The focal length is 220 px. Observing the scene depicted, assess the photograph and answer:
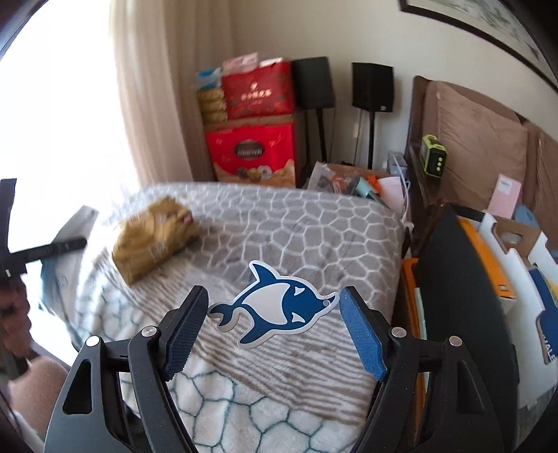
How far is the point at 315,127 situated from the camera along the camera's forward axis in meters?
0.93

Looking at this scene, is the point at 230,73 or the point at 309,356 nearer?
the point at 309,356

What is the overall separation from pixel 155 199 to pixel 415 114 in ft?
3.65

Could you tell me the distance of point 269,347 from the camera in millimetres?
168

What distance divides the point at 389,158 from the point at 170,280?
1.03 metres

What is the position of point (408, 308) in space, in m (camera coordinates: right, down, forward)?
(0.184, 0.104, 0.237)

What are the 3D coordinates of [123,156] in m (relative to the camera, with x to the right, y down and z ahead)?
(-0.457, -0.229, 0.510)

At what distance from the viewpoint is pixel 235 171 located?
0.81 meters

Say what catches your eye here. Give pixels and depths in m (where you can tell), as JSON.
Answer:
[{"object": "flat dolphin-shaped sticker", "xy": [276, 307]}, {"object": "fleecy blanket", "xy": [314, 230], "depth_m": 0.295}]

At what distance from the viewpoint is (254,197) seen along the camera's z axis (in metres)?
0.39

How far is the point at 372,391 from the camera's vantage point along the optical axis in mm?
124

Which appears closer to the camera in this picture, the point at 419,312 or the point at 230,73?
the point at 419,312

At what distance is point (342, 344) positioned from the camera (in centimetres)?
16.2

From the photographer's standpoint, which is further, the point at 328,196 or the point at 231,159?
the point at 231,159

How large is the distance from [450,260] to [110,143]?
81.5 centimetres

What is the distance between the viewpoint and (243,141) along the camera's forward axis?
72.1 cm

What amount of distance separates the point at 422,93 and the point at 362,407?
1.14 meters

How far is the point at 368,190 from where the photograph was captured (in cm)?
66.8
